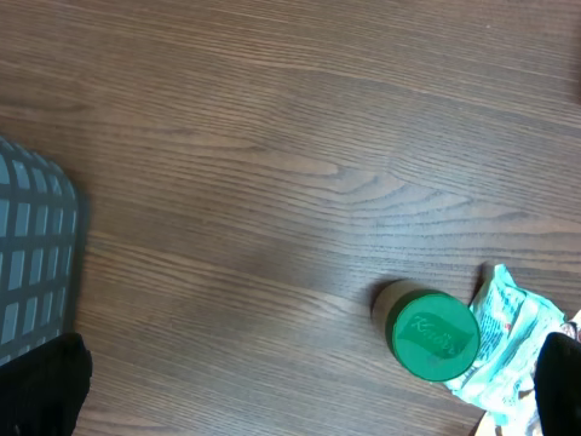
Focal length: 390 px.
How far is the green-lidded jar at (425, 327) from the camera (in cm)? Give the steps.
Physical size: about 6.3 cm
Endpoints: (406, 367), (444, 292)
Size in pixels = sqrt((444 - 406)^2 + (367 - 292)^2) = 84 px
Distance from the camera = focal length * physical size / size in pixels = 390 * 6.3 / 84 = 29.2 cm
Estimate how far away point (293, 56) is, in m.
0.389
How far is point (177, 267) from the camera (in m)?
0.384
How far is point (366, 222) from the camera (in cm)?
38.0
